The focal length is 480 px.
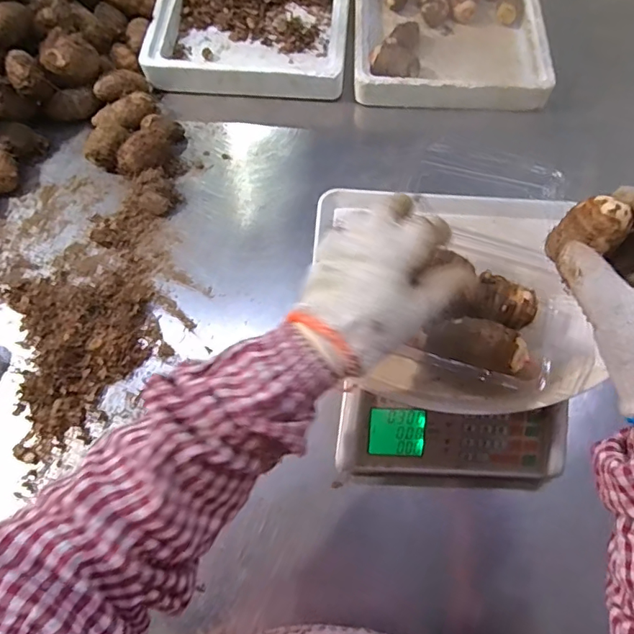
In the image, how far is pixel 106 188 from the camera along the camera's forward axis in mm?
703

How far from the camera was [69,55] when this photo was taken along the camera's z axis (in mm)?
679

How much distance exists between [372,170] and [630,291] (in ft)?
1.55

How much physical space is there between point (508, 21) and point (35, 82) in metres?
0.73

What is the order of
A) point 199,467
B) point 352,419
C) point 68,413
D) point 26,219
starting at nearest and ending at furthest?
point 199,467 < point 352,419 < point 68,413 < point 26,219

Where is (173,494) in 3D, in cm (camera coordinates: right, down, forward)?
(-8.3, 10.4, 29.7)

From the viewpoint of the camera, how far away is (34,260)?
26.16 inches

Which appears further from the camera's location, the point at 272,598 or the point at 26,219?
the point at 26,219

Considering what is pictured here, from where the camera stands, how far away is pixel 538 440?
1.612ft

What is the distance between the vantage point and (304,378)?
310 millimetres

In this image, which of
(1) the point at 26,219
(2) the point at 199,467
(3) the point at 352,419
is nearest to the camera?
(2) the point at 199,467

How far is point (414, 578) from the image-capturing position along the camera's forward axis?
714 mm

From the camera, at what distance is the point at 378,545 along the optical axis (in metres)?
0.73

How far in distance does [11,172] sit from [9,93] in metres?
0.10

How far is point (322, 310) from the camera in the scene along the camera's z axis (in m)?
0.32

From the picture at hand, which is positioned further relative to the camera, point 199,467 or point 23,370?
point 23,370

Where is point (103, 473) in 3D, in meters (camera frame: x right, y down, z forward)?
(-0.127, 0.094, 0.307)

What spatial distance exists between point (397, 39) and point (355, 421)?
0.60 meters

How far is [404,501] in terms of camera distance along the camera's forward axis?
735mm

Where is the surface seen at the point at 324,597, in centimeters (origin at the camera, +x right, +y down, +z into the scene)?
(1.4, 40.0, 71.0)

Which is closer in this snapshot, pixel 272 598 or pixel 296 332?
pixel 296 332

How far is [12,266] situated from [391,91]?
58.0 cm

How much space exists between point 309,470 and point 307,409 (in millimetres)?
240
